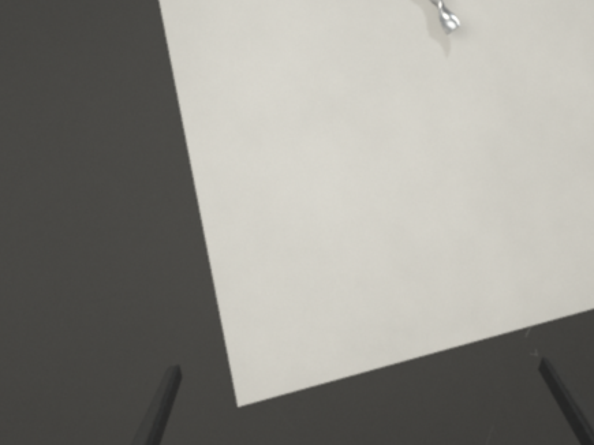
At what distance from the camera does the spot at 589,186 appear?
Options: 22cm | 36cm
22cm
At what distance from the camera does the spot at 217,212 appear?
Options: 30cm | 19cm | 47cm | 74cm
19cm
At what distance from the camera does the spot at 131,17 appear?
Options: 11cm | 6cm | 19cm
19cm
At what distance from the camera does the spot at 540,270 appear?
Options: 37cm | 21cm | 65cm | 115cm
21cm
